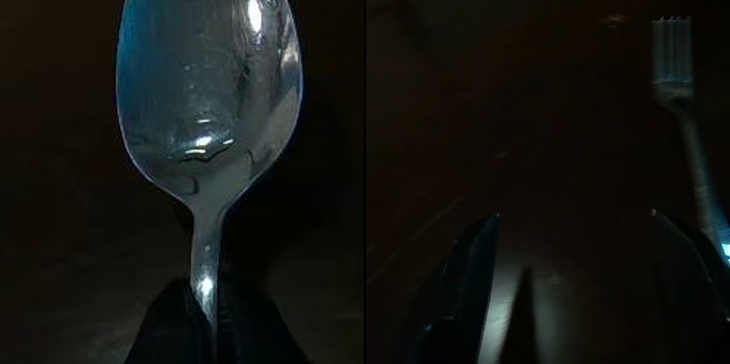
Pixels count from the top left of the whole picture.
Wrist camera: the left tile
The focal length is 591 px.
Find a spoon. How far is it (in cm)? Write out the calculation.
Location: (209, 53)
Edge pixels: (118, 115), (297, 115)
Size in pixels = 297 − 118 = 179 px
True size ≈ 3.8 cm
Distance = focal length × true size ÷ size in pixels = 591 × 3.8 ÷ 179 = 12.5 cm
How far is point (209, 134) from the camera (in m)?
0.120
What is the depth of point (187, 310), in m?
0.091
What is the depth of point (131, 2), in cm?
13.0
